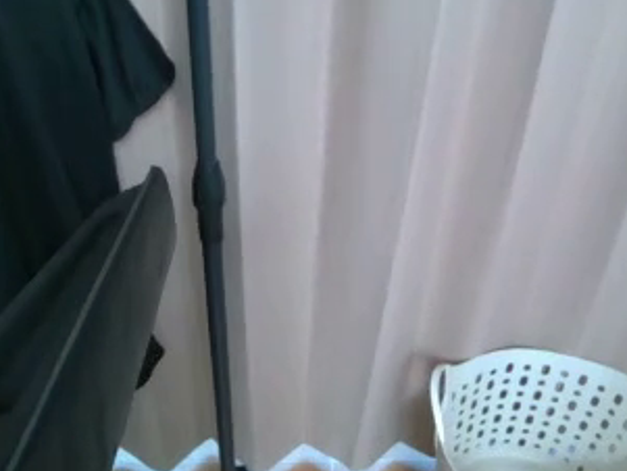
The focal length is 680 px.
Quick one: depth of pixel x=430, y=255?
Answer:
Approximately 105.2 cm.
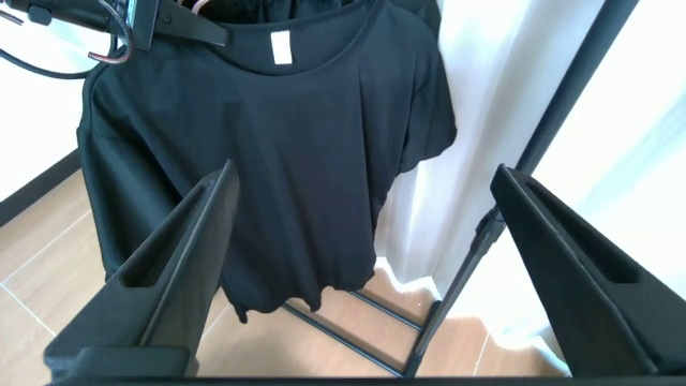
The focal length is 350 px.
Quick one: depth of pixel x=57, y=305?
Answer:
Approximately 113.7 cm.
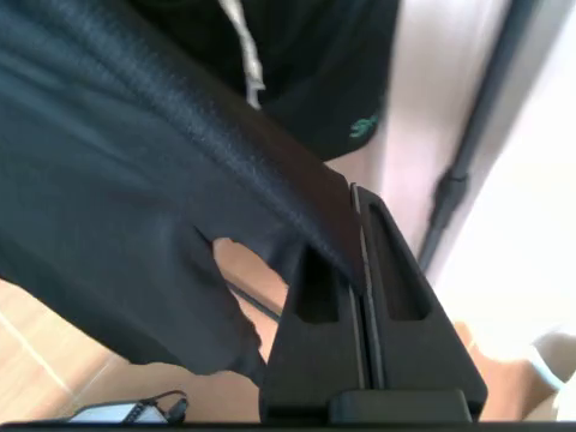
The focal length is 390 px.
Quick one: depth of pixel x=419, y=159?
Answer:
Approximately 70.5 cm.
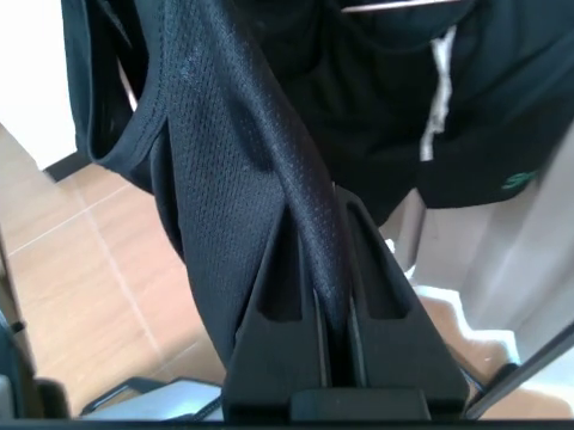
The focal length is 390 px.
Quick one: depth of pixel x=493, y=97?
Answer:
Approximately 45.6 cm.
